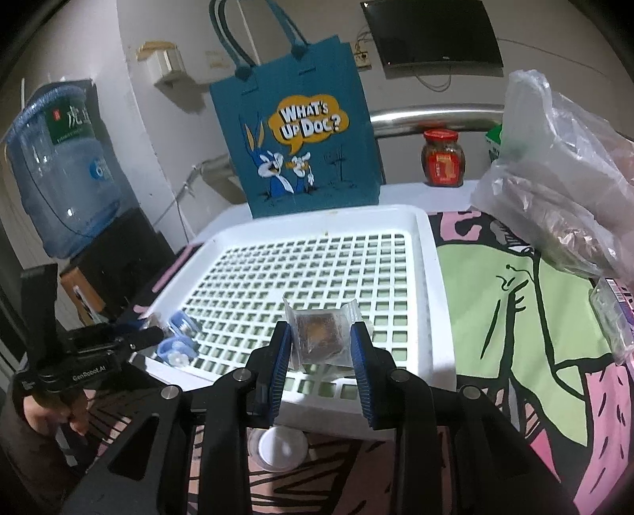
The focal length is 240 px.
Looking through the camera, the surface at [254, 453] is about 12.8 centimetres away.
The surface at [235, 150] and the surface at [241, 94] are 11.0 centimetres apart.
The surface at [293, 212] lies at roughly 45.6 centimetres from the camera.
